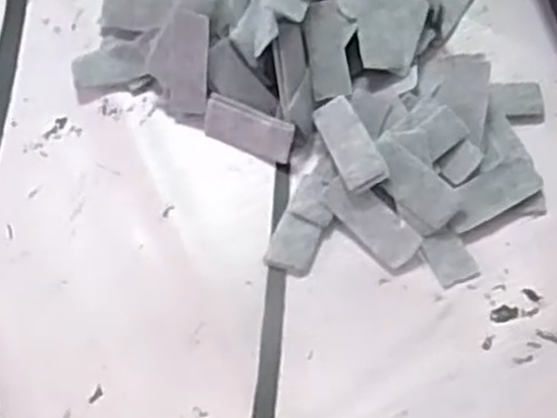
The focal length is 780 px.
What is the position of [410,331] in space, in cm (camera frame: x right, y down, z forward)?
(5.4, 5.0, 32.2)

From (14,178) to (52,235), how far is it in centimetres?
4.0

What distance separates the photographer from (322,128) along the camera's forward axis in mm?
359

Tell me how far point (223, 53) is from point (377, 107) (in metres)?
0.077

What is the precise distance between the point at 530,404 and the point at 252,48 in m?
0.194

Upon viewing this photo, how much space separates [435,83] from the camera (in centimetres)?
37.7

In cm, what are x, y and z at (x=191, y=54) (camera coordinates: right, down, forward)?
(-4.1, -7.3, 36.8)

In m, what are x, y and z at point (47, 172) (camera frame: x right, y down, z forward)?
(-0.110, -0.018, 0.374)

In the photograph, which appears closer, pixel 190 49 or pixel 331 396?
pixel 331 396

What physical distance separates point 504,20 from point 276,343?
212 mm

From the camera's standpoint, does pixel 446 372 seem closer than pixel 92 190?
Yes

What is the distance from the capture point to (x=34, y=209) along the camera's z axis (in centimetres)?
36.3

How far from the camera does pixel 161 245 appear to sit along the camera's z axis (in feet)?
1.149

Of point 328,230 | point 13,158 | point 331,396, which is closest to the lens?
point 331,396

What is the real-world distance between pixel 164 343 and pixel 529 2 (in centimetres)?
25.8

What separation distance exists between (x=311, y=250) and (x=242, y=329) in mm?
46

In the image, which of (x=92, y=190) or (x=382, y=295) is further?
(x=92, y=190)

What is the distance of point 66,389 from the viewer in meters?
0.316

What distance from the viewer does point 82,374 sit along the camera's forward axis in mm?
321

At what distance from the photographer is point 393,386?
31.0 centimetres

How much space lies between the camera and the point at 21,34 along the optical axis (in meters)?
0.419

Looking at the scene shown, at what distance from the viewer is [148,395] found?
1.033 ft

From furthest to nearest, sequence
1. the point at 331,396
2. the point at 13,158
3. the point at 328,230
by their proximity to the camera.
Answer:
the point at 13,158 > the point at 328,230 > the point at 331,396
